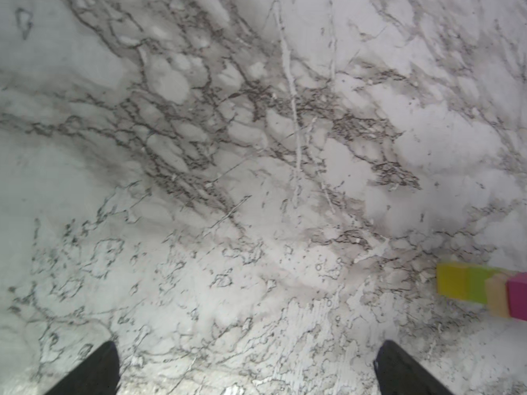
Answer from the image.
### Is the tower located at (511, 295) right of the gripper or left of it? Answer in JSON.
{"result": "right"}

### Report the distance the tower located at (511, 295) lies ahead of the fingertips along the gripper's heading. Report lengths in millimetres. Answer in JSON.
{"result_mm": 101}

